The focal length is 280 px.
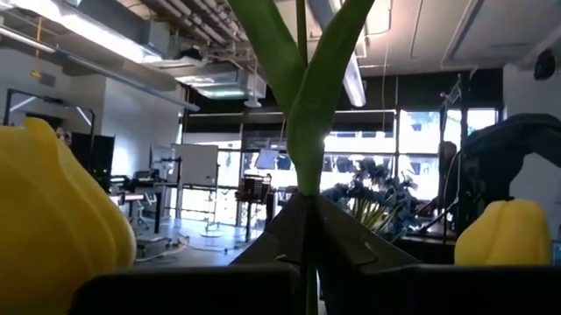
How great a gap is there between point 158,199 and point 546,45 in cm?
579.7

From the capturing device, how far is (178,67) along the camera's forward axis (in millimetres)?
4529

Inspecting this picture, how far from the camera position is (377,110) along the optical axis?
4845 mm

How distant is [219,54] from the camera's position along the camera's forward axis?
399.9 centimetres

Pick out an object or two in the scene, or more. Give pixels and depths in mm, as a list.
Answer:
- green stem (307, 166): 105 mm

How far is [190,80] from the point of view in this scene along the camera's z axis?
186.82 inches

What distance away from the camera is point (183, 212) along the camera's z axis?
206.49 inches

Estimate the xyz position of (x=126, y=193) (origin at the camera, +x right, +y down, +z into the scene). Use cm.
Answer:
(-191.1, 41.1, 343.8)

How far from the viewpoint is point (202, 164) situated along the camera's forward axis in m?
5.249

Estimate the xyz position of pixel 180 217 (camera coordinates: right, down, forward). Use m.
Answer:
(-1.913, 1.063, 5.243)

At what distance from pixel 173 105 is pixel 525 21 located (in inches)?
207.62

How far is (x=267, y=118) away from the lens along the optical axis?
205.66 inches

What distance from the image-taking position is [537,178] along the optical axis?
13.190ft

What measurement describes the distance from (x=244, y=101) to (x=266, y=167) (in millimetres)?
1390

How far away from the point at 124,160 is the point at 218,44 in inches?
89.44

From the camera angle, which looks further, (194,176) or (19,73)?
(194,176)

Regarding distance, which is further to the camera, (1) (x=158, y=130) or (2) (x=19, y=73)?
(1) (x=158, y=130)

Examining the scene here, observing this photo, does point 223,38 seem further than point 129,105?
No
